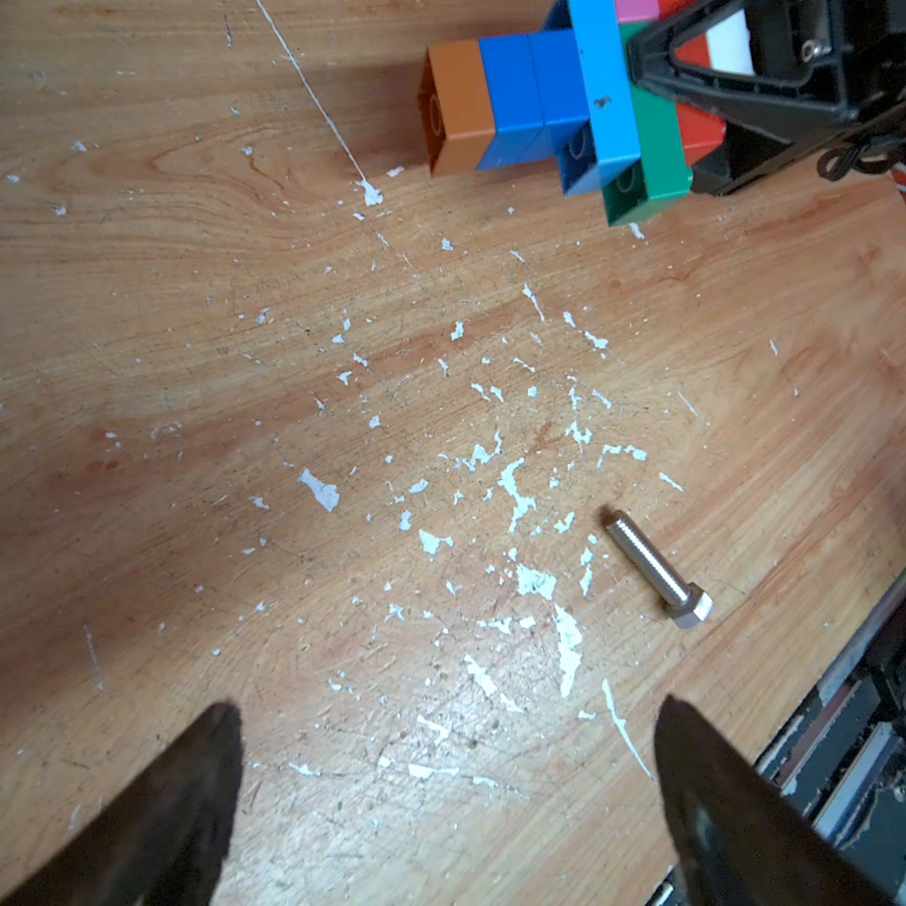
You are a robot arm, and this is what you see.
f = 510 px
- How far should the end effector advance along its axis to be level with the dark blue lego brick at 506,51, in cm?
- ~19.3 centimeters
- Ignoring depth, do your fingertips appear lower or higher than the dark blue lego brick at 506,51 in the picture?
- Lower
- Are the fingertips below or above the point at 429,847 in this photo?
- Above
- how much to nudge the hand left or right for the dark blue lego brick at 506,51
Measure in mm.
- Right: 27 millimeters
